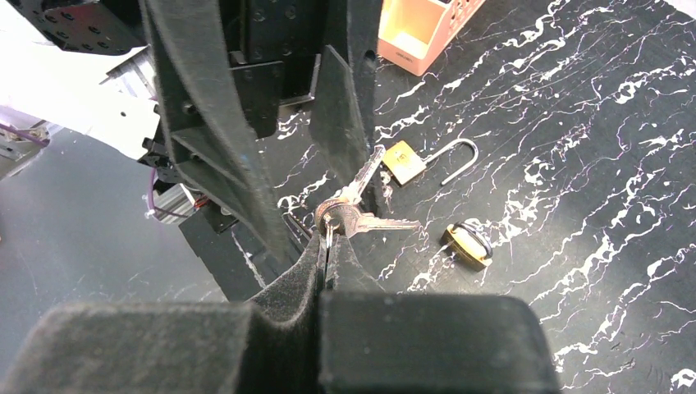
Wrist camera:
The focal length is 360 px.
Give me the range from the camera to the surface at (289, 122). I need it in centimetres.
58.6 cm
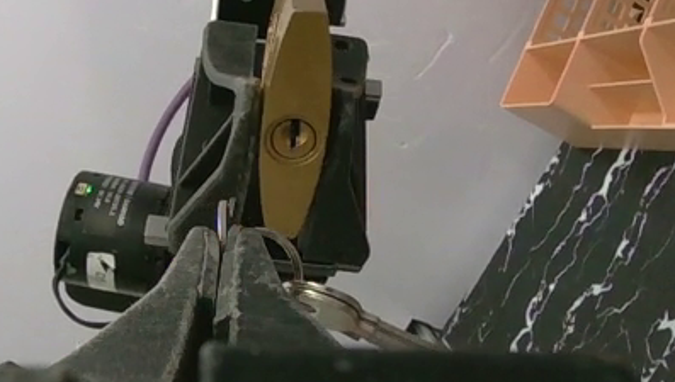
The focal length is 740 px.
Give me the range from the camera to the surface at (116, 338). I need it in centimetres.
8.7 cm
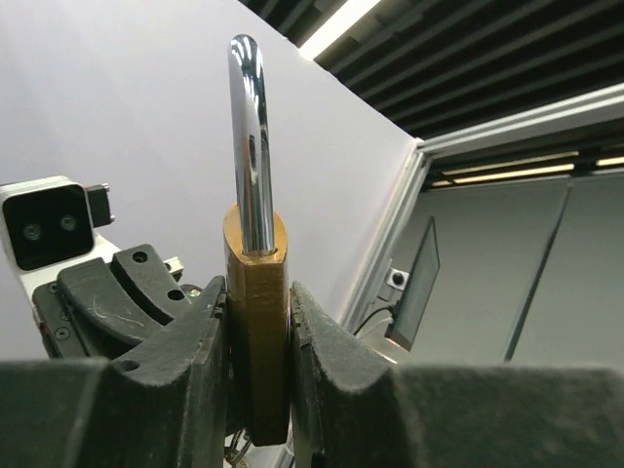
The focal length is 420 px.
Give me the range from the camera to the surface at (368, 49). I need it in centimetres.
277.1 cm
